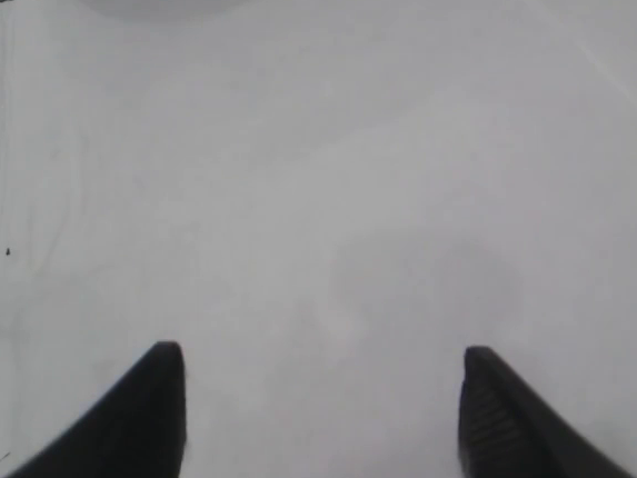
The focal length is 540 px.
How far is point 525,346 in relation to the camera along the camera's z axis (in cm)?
25.8

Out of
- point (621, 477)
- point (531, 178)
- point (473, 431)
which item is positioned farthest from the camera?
point (531, 178)

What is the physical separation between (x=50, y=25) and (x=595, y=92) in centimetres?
44.8

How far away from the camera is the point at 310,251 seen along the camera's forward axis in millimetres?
300

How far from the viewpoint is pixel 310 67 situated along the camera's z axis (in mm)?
410

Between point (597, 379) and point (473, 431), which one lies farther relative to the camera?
point (597, 379)

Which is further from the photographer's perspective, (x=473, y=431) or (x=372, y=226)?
(x=372, y=226)

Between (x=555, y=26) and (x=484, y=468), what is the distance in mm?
396

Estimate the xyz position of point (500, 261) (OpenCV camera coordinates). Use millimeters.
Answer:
(94, 12, 288)

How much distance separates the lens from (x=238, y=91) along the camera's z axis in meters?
0.398

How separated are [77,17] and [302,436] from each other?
43.6 cm

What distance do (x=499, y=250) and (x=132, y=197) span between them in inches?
8.42

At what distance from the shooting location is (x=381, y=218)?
312 millimetres

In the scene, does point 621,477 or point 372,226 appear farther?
point 372,226

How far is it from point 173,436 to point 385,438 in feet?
0.467

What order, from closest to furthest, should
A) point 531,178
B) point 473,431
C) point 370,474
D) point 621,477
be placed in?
point 621,477 < point 473,431 < point 370,474 < point 531,178

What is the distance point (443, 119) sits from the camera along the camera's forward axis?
36.4 cm

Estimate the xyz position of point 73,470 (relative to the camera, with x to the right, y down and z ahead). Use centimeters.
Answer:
(-3.5, 3.3, 8.2)

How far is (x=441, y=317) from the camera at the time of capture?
0.887 ft

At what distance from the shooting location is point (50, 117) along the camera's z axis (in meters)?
0.400

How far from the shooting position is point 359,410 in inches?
9.60

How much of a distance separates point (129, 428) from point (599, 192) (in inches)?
11.62

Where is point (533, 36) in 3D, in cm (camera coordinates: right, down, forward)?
(15.9, -15.1, 41.1)
